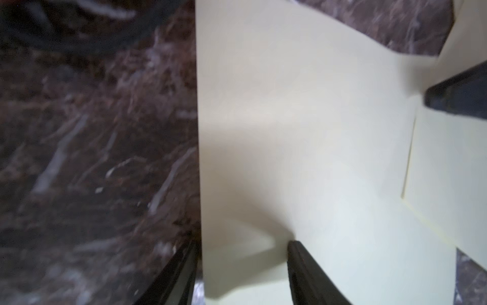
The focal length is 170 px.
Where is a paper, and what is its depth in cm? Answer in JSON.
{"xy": [310, 98], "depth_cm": 9.8}
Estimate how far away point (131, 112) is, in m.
0.09
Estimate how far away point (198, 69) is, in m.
0.10
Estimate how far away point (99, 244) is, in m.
0.09
